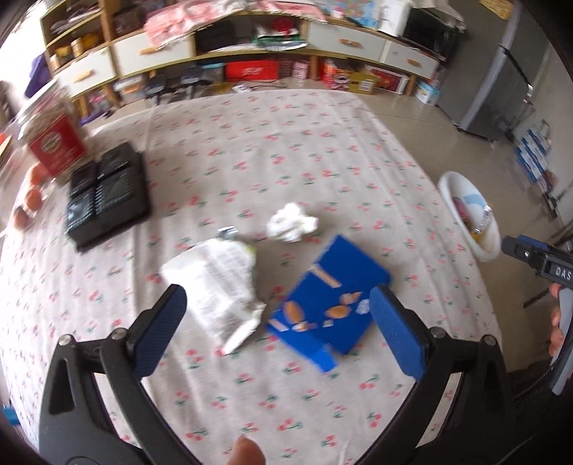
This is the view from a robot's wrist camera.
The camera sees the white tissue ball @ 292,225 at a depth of 198 mm.
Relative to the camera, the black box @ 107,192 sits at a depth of 173 mm.
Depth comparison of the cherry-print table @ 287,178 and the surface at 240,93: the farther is the surface at 240,93.
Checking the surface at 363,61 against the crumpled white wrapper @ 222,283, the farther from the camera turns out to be the surface at 363,61.
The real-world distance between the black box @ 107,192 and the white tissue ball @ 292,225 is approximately 189 mm.
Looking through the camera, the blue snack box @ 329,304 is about 163 mm away.
